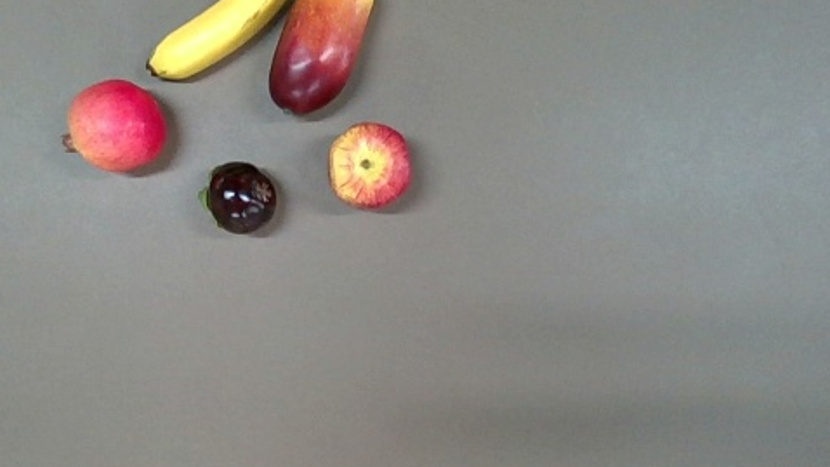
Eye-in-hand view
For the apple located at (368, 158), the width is 66 mm.
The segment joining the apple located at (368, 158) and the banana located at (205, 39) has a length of 173 mm.
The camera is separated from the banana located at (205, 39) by 560 mm.
